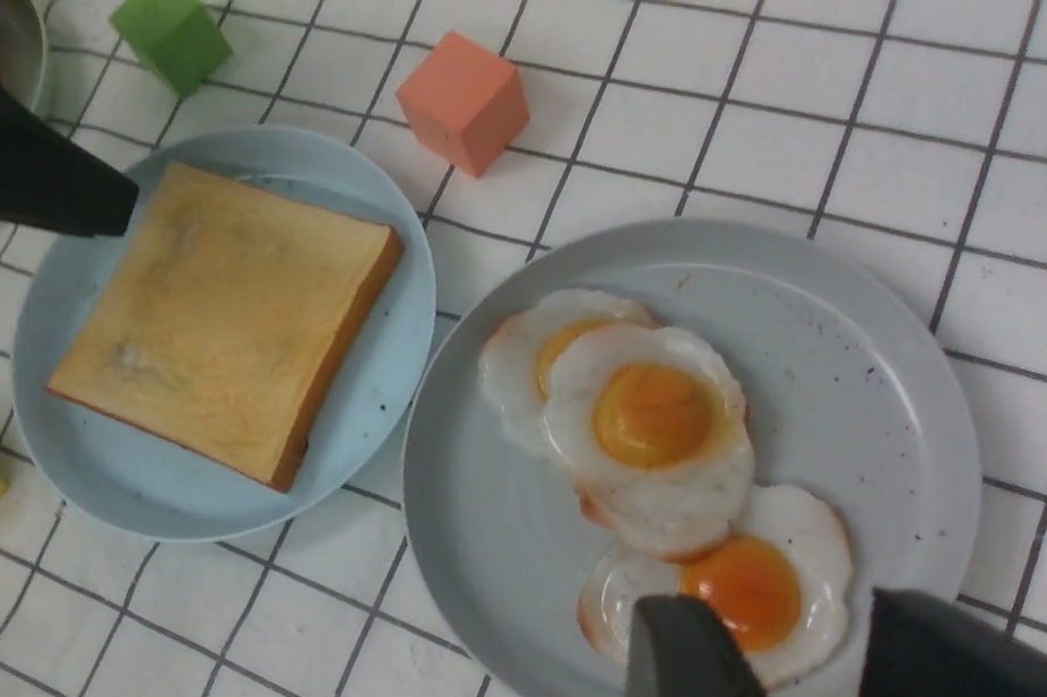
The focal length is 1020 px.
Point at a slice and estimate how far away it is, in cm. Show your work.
Position in the image: (205, 357)
Edges: (167, 438), (283, 198)
Size in the image = √((283 − 167)² + (438 − 198)²) = 267 px
True size ≈ 11.1 cm
Depth = focal length × true size ÷ size in the image = 1020 × 11.1 ÷ 267 = 42.4 cm
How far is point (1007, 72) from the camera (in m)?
0.375
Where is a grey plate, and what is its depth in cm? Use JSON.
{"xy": [864, 433], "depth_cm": 34.8}
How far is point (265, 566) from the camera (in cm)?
39.6
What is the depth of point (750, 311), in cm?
37.2
